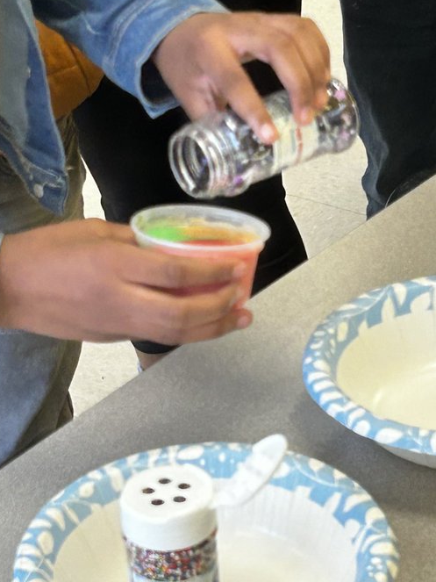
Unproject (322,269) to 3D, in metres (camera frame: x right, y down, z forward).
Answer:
(0.09, -0.02, 1.03)

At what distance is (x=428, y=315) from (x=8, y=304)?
1.09 feet

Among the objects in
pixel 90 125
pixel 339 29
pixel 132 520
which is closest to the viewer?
pixel 132 520

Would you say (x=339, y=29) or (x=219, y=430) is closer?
(x=219, y=430)

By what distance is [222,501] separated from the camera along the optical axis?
24.7 inches

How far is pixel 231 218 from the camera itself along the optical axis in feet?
2.69

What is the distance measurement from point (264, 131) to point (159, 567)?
0.32 metres

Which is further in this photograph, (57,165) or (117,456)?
(57,165)

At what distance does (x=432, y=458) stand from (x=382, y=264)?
26cm

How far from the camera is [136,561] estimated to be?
24.5 inches

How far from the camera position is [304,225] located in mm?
2410

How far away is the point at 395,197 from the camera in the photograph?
1810 millimetres

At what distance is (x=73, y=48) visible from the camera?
1.25m

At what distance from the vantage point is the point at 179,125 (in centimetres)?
145

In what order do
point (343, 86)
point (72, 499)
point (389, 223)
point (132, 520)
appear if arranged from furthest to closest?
point (389, 223)
point (343, 86)
point (72, 499)
point (132, 520)

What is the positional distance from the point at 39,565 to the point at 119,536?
7cm

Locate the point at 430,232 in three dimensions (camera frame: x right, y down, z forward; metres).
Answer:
(0.18, -0.05, 1.07)

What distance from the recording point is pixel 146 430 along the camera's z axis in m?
0.87

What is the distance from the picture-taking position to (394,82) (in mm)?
1723

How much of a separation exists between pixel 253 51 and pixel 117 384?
3.85 feet

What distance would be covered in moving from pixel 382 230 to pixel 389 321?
0.17 meters

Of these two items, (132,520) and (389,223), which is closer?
(132,520)

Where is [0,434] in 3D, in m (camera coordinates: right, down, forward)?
(-0.25, 0.17, 1.45)
